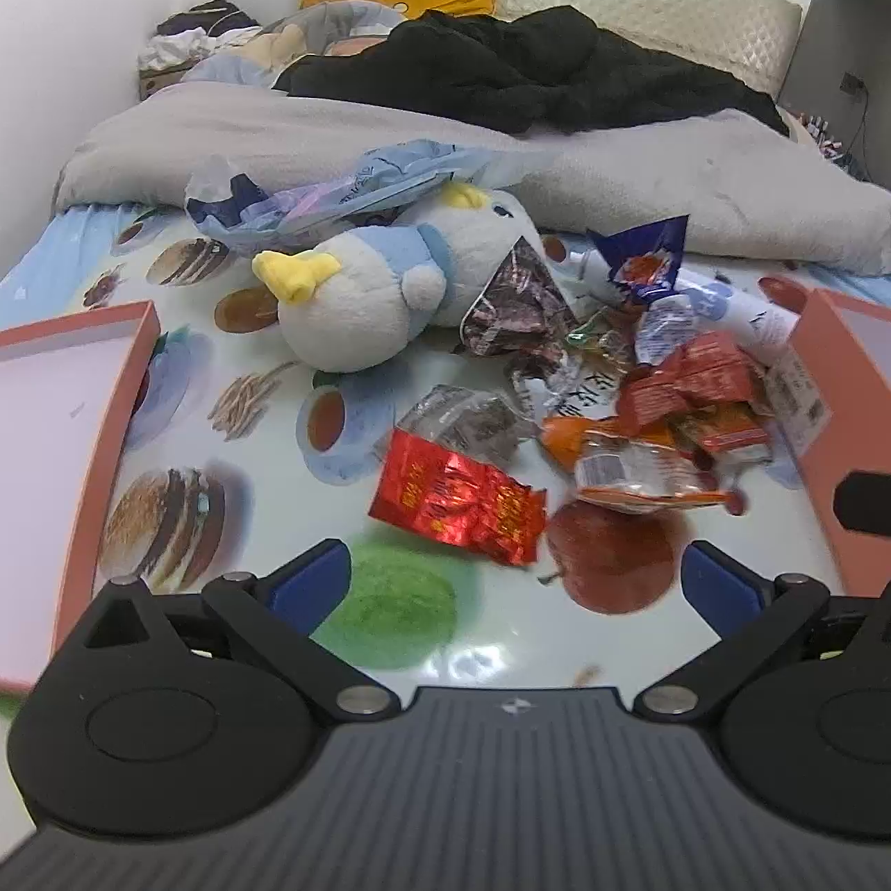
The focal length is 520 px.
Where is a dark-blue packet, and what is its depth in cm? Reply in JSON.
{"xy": [648, 260], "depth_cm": 41.3}
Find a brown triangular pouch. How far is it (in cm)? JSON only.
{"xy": [512, 301], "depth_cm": 36.2}
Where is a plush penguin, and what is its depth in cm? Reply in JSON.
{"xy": [373, 294], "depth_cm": 31.1}
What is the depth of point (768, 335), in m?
0.433
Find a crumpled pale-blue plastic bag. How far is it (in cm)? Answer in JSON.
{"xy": [325, 197], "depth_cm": 34.1}
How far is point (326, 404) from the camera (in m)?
0.348
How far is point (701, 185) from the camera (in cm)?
58.3
